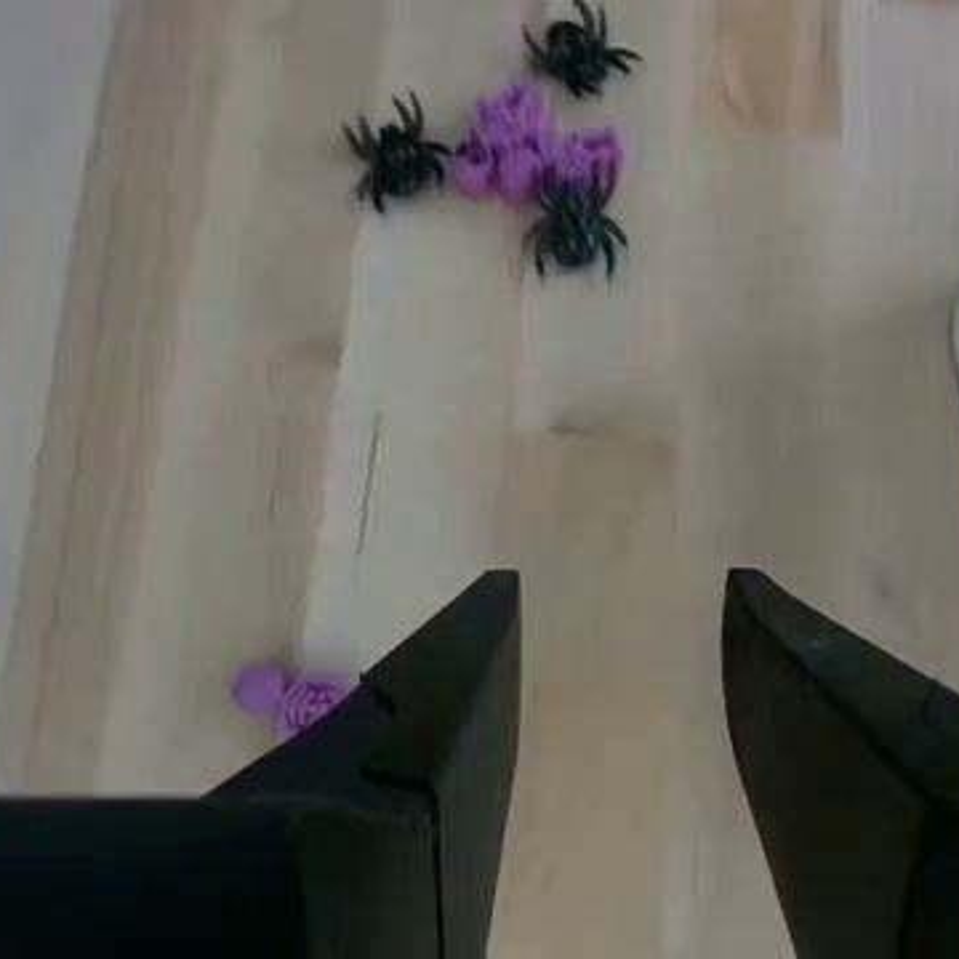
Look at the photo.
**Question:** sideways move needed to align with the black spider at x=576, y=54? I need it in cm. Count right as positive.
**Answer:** -0.5

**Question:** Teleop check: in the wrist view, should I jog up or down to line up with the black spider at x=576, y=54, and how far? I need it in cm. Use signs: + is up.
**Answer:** 8.1

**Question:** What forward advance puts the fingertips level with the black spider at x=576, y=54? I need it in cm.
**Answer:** 17.6

